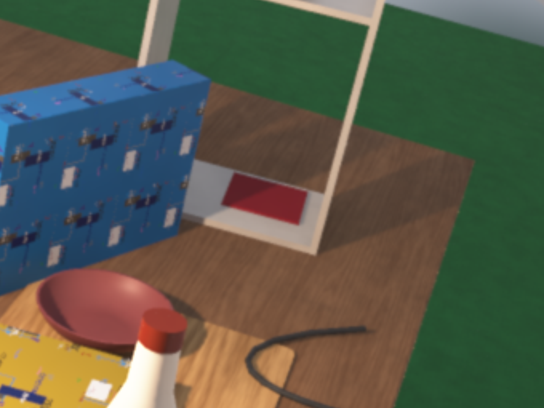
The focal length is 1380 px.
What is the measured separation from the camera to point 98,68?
1.94 metres

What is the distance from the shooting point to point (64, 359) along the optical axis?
1.20 m

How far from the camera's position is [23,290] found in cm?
135.0

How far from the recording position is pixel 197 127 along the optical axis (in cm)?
146.9

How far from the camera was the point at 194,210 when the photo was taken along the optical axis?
62.18 inches

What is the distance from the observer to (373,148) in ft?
6.21

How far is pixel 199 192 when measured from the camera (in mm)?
1624

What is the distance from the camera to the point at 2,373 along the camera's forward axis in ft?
3.79
